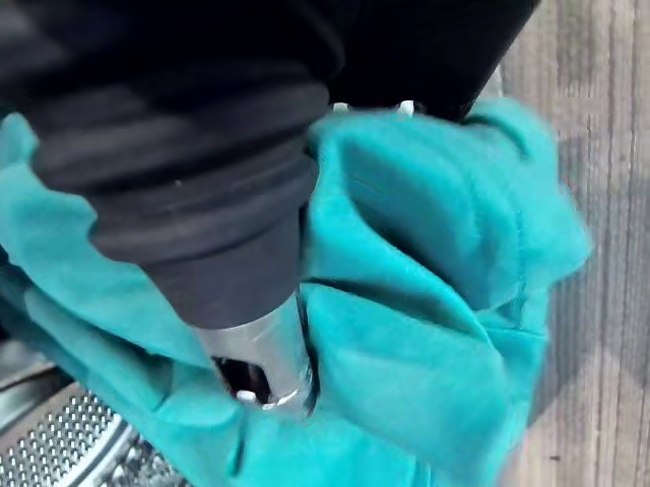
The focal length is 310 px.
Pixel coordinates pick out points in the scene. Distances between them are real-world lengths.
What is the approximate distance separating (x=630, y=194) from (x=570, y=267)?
271 mm

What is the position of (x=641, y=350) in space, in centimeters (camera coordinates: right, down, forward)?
(29.6, 8.7, 27.1)

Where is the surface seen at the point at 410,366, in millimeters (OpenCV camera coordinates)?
(21, 25, 68)

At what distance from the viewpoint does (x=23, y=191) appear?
79 millimetres

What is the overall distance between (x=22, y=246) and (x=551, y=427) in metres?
0.466

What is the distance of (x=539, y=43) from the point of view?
26.8cm

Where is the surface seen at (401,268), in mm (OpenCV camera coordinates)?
(18, 3, 64)

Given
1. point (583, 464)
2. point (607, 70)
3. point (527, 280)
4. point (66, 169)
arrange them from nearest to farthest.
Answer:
point (66, 169)
point (527, 280)
point (607, 70)
point (583, 464)

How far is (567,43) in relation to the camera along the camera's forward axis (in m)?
0.256

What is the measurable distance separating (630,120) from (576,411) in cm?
28.4

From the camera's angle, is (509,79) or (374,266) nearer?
(374,266)

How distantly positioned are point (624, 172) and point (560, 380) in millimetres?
213

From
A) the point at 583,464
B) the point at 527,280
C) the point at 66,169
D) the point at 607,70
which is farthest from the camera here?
the point at 583,464

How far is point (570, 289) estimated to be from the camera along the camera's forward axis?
29.6 cm

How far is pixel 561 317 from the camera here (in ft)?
1.004

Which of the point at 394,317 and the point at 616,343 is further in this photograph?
the point at 616,343

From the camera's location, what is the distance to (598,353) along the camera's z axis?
0.293 meters

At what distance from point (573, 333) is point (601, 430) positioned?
0.107 metres

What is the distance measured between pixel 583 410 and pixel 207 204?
0.426 metres

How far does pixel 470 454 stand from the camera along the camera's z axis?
6.6 cm

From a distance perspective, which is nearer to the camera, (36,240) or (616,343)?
(36,240)

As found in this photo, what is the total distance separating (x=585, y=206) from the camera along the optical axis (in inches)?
10.80

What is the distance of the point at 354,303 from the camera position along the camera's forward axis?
6.7 centimetres
